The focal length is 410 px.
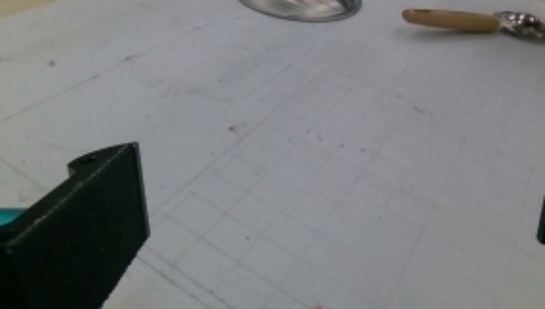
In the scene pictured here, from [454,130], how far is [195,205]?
198 millimetres

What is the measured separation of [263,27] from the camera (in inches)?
15.77

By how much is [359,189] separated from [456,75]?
190mm

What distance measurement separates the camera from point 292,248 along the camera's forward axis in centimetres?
21.3

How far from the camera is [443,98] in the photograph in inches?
13.11

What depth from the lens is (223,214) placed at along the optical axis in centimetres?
22.6

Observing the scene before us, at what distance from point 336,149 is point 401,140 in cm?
5.0

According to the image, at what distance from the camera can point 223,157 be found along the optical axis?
26.0 cm

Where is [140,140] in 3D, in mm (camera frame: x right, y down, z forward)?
(-83, -9, 265)

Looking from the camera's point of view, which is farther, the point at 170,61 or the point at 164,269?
the point at 170,61

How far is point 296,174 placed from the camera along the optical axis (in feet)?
0.832

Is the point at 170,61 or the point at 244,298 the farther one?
the point at 170,61

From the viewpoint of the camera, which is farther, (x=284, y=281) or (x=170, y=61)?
(x=170, y=61)

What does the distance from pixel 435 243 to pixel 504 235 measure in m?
0.045

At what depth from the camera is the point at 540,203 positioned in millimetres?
252

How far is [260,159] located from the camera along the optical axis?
0.261 meters

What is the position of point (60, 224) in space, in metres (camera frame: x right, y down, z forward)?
(-0.032, 0.011, 0.066)

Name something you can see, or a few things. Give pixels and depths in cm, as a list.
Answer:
- spoon (454,20): 41.4 cm
